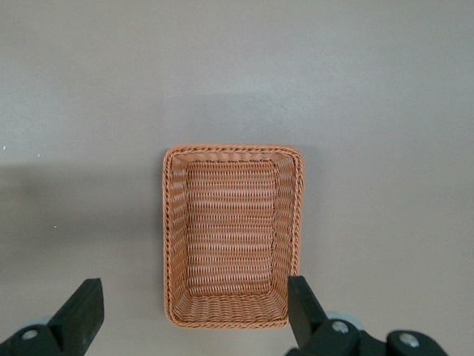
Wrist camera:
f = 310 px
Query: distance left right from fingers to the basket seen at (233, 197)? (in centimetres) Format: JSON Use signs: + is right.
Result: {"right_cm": 4.8}
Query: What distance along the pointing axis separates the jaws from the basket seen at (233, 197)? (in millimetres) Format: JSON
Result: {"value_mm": 437}
